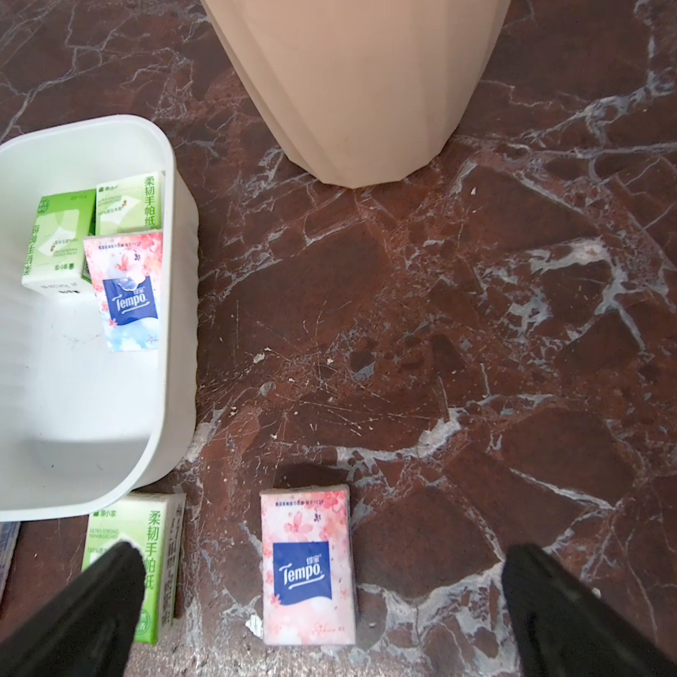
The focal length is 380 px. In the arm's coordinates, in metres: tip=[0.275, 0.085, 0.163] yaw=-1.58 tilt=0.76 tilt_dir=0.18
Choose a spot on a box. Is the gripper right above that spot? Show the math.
Box: at (27, 381)
Spot straight below the gripper: (365, 496)
Gap right in the picture: about -0.260 m
Gap up in the picture: about 0.073 m
Picture right, in the arm's axes = (cos(yaw), sin(yaw)) = (cos(-1.58), sin(-1.58)) = (-0.009, -1.000)
Picture up, in the arm's axes = (-sin(yaw), cos(yaw)) = (1.000, -0.009)
Move = gap right * picture right + gap up * picture up = -0.260 * (-0.009, -1.000) + 0.073 * (1.000, -0.009) = (0.075, 0.259) m
Target = tip + move = (0.275, 0.085) + (0.075, 0.259) = (0.350, 0.344) m
Distance to move = sqrt(0.075^2 + 0.259^2) = 0.270 m
Lined up (within 0.02 m)? 0.270 >= 0.02, so no
